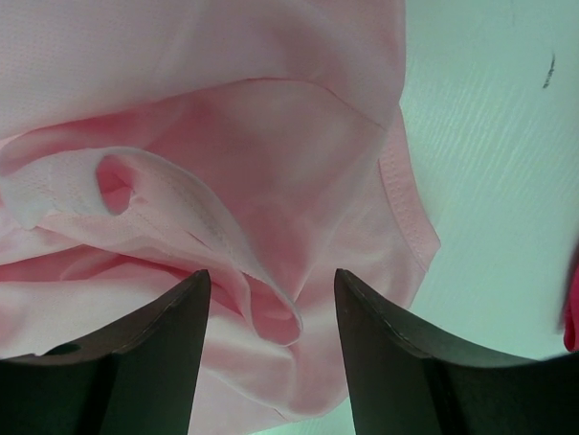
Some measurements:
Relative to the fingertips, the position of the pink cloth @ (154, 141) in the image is higher.
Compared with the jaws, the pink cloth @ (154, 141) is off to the left.
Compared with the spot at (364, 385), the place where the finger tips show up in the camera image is higher.
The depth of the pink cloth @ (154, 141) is 14 cm.
